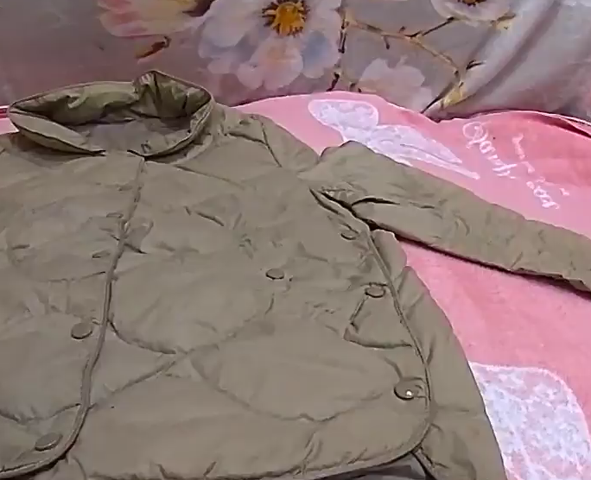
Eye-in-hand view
### Is point <296, 60> located more distant from the camera compared to point <115, 345>?
Yep.

### Depth ordering question: point <82, 336> in front of point <299, 445> relative to the camera?
Nope.

### Is point <29, 467> in excess of 0.3 m from the lens?
Nope.

### Compute the depth of point <229, 335> in camera coordinates.
0.308 m.

### Can you measure point <115, 345> to point <229, 335>?
0.067 m.

### How far is point <162, 400> from where the picture was taken?
0.250 m.

